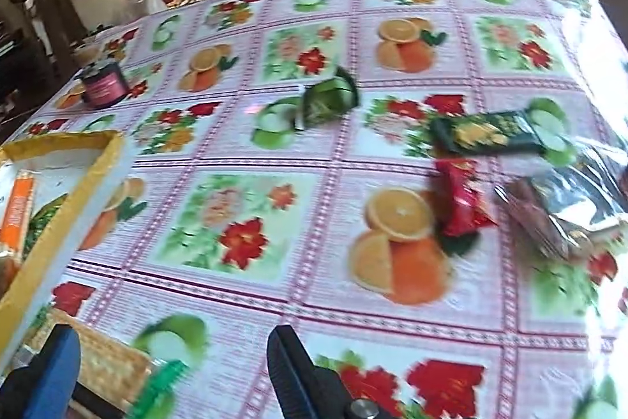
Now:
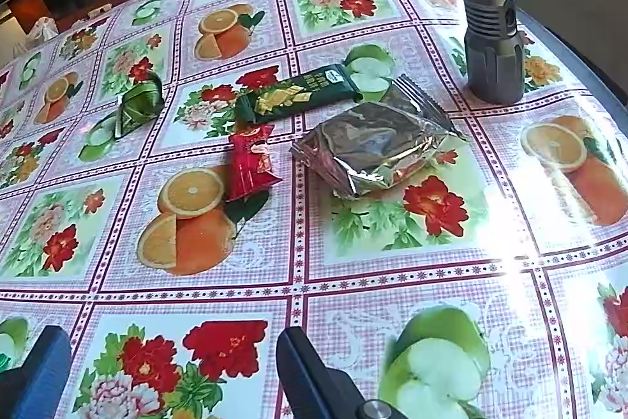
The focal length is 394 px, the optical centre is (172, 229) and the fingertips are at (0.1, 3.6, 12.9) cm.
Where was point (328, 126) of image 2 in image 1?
[537, 181]
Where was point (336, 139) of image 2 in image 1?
[547, 198]
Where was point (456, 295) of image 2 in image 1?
[622, 367]
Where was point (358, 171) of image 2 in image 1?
[566, 235]
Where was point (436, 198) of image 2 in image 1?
[610, 274]
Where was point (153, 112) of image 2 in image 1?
[341, 111]
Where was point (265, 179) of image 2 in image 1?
[480, 219]
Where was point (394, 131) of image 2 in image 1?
[592, 203]
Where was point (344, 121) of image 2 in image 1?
[550, 179]
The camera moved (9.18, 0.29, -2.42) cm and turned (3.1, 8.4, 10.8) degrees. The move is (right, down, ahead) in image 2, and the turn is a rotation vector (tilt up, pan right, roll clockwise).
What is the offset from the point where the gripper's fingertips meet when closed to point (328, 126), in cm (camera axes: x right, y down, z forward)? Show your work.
Match in image 1: (537, 181)
Lens distortion: too large to triangulate
Depth: about 21.0 cm
Right of the camera: about 9.0 cm
Down from the camera: about -5.9 cm
From the fingertips = (right, down, depth) - fingertips = (9.0, -5.9, 21.0) - (0.1, 3.6, 12.9) = (8.9, -9.5, 8.1) cm
Between the fingers? no
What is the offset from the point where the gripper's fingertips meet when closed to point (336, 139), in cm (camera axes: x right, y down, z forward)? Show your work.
Match in image 1: (547, 198)
Lens distortion: too large to triangulate
Depth: about 19.9 cm
Right of the camera: about 9.0 cm
Down from the camera: about -4.9 cm
From the fingertips = (right, down, depth) - fingertips = (9.0, -4.9, 19.9) - (0.1, 3.6, 12.9) = (8.9, -8.5, 7.0) cm
Between the fingers? no
